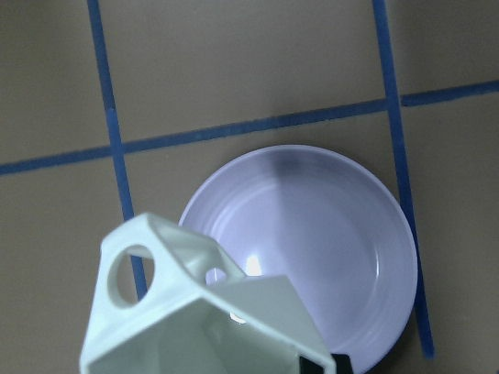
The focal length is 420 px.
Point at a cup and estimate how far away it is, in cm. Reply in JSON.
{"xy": [183, 348], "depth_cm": 18.4}
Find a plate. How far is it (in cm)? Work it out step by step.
Position in the image: (320, 230)
Edges: (231, 160), (410, 313)
Size in pixels = sqrt((410 - 231)^2 + (313 - 160)^2) = 235 px
Real size ≈ 18.8 cm
Depth = focal length * real size / size in pixels = 420 * 18.8 / 235 = 33.6 cm
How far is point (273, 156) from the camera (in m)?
0.340
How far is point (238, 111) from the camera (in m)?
0.358
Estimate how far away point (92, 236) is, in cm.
37.4
